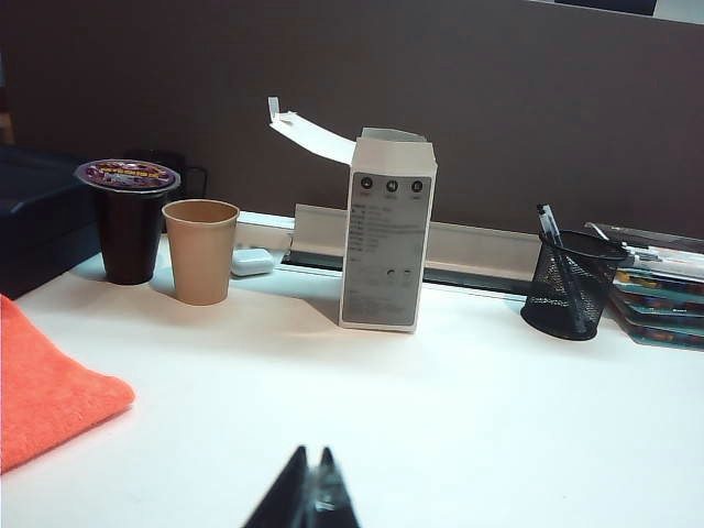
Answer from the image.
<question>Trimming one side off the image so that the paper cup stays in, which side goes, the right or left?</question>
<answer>Right.</answer>
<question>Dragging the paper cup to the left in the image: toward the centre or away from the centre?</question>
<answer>Away from the centre.</answer>
